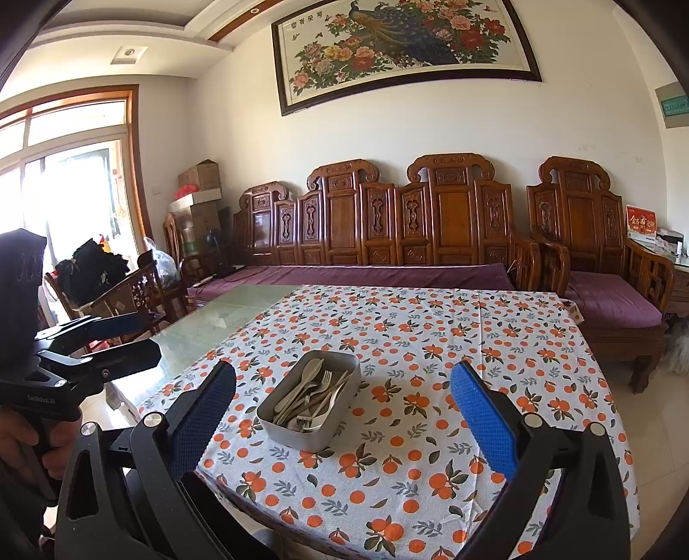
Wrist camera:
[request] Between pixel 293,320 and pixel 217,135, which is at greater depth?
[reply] Pixel 217,135.
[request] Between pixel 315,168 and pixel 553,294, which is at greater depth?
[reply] Pixel 315,168.
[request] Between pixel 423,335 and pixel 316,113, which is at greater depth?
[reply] Pixel 316,113.
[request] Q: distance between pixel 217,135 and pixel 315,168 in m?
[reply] 1.15 metres.
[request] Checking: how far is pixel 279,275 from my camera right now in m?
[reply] 1.70 metres.
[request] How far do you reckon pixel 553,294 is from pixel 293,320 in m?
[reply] 0.89 metres.
